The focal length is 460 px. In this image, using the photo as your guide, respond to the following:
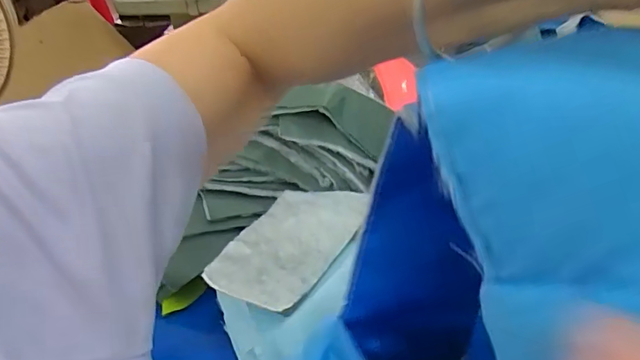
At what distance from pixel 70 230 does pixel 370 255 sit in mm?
191

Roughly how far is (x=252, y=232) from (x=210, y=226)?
0.066 m

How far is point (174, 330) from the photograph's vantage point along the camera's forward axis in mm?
661

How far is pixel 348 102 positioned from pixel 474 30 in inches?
23.79

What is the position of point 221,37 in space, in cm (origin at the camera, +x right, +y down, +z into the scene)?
(-5.6, -8.0, 25.8)

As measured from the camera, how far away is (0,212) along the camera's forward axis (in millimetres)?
181

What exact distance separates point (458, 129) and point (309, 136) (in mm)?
587

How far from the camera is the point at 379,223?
31.1 cm

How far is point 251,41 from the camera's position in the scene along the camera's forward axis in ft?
0.822

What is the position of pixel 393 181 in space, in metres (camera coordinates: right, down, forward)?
(0.048, 0.001, 0.296)

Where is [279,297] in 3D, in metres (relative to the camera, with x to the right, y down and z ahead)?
(-0.049, 0.143, 0.557)

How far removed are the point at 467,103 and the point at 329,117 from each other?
580mm

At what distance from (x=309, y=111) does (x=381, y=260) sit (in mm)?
434

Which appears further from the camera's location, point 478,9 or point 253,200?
point 253,200

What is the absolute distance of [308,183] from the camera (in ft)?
2.340

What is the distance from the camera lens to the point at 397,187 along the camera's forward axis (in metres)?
0.298

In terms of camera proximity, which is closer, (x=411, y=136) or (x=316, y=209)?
(x=411, y=136)

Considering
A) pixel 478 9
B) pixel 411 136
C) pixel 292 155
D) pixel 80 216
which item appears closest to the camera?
pixel 478 9

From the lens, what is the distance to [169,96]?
234 mm

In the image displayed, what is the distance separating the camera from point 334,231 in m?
0.628

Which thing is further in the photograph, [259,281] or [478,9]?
[259,281]

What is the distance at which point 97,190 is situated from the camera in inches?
8.06

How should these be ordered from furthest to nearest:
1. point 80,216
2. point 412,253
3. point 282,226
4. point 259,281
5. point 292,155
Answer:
point 292,155 > point 282,226 > point 259,281 > point 412,253 > point 80,216
